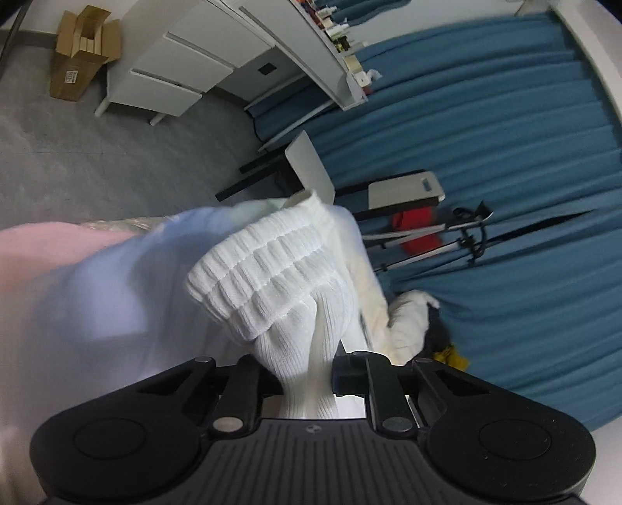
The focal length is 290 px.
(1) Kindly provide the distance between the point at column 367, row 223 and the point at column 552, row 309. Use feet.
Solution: ~4.4 feet
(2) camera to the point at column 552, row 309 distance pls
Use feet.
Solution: ~4.5 feet
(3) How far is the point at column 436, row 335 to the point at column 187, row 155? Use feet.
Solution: ~5.1 feet
